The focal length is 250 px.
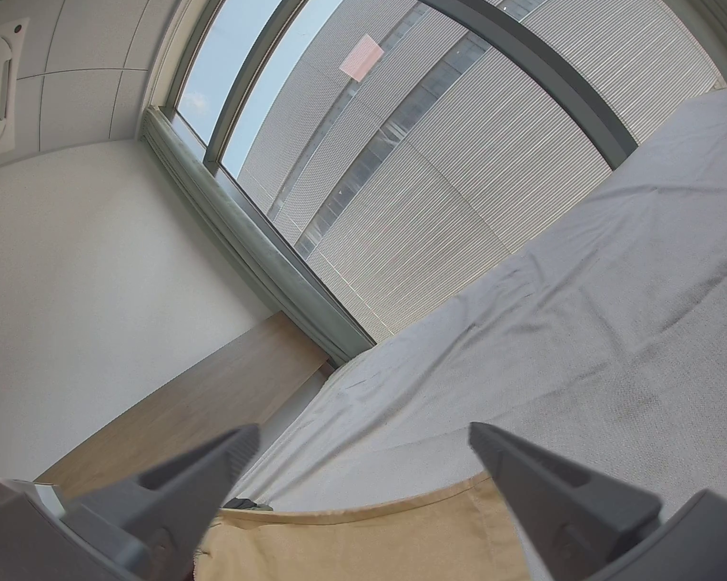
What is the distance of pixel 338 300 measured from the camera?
1333 mm

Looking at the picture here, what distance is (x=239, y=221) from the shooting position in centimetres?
125.1

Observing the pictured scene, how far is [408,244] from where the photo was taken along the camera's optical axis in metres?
1.050

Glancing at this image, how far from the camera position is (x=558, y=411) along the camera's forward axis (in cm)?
18.6

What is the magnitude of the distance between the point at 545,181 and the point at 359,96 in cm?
82.4

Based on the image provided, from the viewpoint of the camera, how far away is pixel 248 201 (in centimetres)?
139.1

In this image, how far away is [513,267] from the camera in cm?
63.3

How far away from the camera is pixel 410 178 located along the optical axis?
3.134ft

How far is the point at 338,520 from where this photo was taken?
0.251m

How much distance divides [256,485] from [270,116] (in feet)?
5.410

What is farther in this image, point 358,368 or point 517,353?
point 358,368

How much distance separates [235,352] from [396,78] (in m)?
1.395

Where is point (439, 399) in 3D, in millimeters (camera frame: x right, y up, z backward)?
(127, -180, -376)

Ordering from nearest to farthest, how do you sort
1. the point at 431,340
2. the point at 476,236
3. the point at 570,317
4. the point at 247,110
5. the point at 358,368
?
the point at 570,317 → the point at 431,340 → the point at 476,236 → the point at 358,368 → the point at 247,110

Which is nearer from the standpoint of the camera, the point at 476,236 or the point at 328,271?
the point at 476,236

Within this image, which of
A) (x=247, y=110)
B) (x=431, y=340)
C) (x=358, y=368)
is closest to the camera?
(x=431, y=340)

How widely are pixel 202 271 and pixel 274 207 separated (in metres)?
0.558

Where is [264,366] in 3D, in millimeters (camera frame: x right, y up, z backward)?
(-477, -364, -1110)

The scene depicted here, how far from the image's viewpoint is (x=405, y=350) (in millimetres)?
755

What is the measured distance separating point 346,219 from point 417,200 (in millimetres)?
358

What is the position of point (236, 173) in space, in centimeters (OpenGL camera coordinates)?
(-82.2, 76.1, -141.5)

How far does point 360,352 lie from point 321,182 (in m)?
0.888
